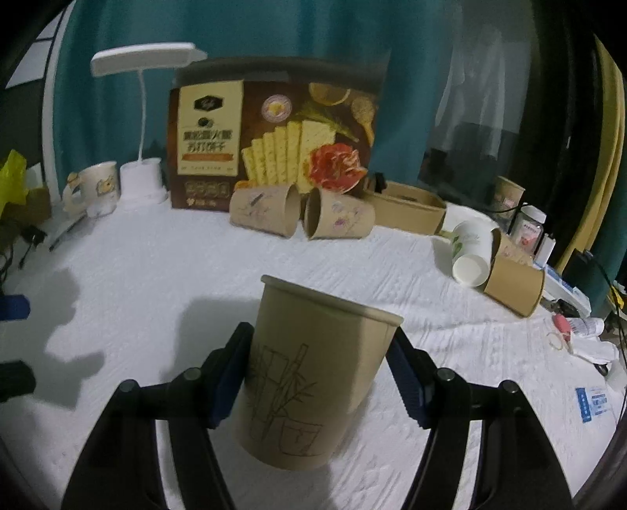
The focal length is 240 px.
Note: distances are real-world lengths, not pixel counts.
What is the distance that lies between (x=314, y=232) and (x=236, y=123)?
205mm

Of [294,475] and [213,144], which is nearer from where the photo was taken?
[294,475]

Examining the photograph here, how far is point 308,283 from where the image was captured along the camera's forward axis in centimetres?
25.6

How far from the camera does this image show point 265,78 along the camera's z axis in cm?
26.1

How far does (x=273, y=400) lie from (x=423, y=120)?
448 millimetres

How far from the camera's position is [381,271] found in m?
0.295

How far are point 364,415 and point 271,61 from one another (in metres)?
0.415

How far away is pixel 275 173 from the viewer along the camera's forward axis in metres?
0.350

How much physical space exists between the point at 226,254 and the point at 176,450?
0.255 m

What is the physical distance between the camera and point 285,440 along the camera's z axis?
8.1 cm

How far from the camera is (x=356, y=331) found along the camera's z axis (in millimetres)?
82

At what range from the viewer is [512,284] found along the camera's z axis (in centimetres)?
23.9

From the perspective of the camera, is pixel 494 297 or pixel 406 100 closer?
pixel 494 297

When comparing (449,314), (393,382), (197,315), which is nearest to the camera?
(393,382)

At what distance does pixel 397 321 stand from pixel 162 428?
160 millimetres

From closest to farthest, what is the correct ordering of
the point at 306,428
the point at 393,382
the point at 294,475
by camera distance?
the point at 306,428 < the point at 294,475 < the point at 393,382

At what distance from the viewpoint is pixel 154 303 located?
0.193 meters

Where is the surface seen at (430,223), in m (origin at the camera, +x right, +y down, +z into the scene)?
(0.212, -0.078, 0.396)

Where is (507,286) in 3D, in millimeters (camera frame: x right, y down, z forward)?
(258, 25, 244)

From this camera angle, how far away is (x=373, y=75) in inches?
10.02

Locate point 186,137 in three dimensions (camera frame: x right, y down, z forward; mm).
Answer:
(-206, -212, 313)

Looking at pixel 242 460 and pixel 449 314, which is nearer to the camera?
pixel 242 460

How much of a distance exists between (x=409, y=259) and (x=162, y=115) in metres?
0.552
